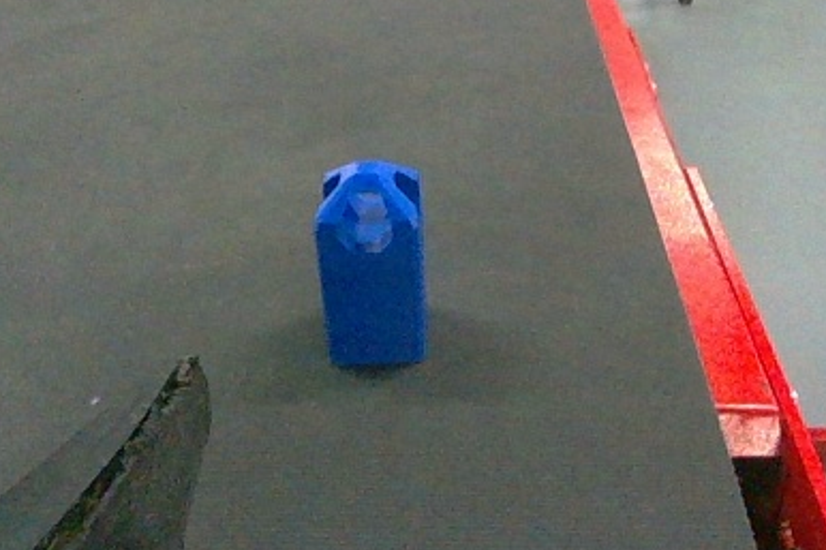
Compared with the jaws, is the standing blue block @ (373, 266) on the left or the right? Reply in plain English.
Compared with the jaws, the standing blue block @ (373, 266) is off to the left.
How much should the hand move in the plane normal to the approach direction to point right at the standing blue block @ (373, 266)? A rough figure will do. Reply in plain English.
The sideways and vertical offset from the gripper's axis to the standing blue block @ (373, 266) is 2 inches to the left and 6 inches down.
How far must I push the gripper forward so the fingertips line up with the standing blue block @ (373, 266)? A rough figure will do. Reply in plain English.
Moving straight along its axis, the tool tip reaches the level of the standing blue block @ (373, 266) after 9 inches.
